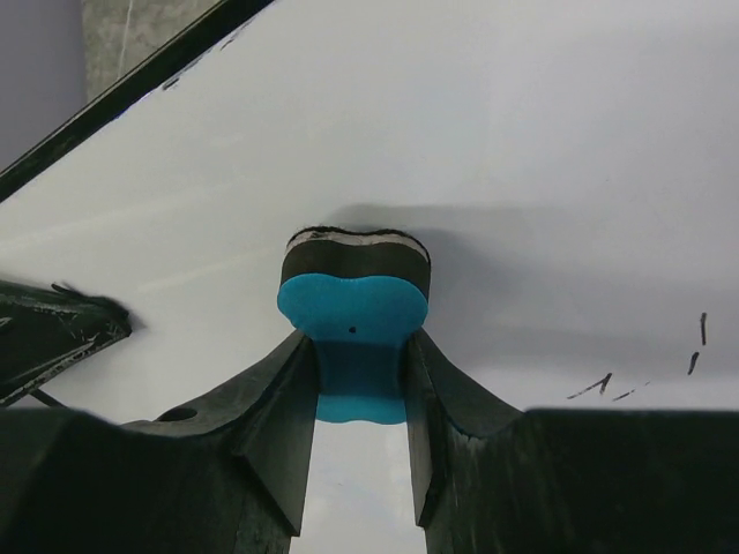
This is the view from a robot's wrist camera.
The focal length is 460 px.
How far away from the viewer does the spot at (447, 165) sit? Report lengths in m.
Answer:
0.121 m
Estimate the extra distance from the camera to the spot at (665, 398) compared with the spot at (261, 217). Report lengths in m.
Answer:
0.022 m
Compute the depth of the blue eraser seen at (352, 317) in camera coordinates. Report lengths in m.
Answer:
0.122 m
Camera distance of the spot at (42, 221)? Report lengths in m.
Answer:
0.140 m
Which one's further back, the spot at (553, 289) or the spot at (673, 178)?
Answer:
the spot at (553, 289)
